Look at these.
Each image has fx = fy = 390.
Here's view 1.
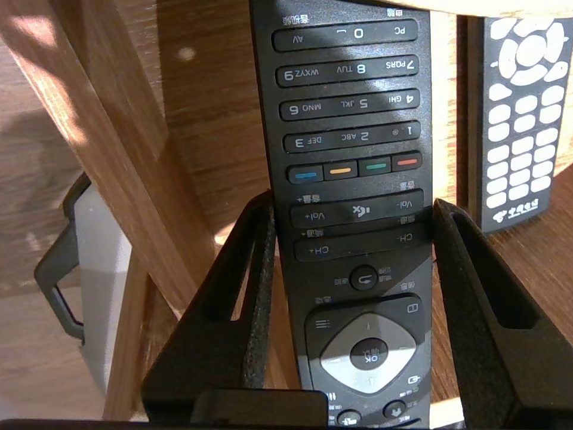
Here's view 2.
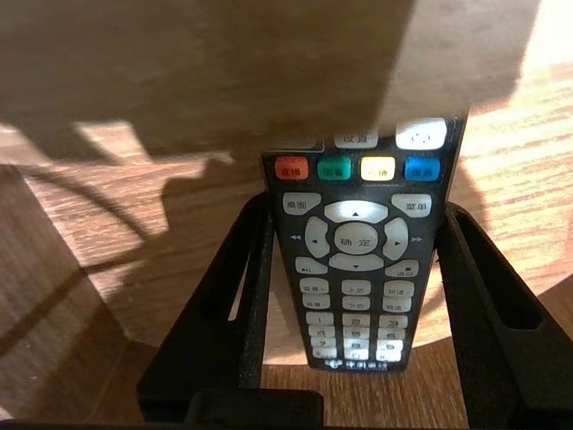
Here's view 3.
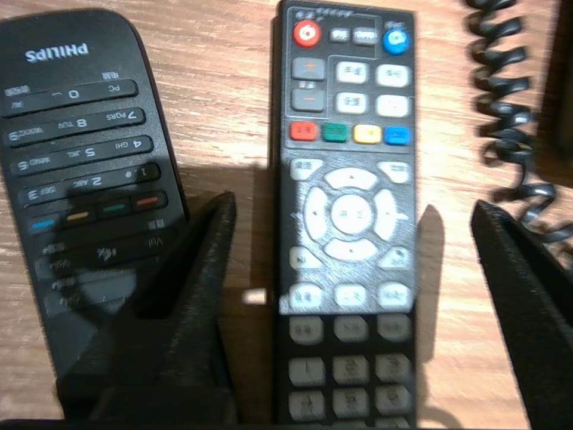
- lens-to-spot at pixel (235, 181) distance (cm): 14
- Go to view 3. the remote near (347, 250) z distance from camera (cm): 12
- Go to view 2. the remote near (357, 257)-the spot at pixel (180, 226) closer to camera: remote near (357, 257)
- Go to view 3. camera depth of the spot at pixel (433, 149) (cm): 14
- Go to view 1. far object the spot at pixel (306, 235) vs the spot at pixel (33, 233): spot at pixel (33, 233)
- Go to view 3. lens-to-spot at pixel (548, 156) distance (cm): 14
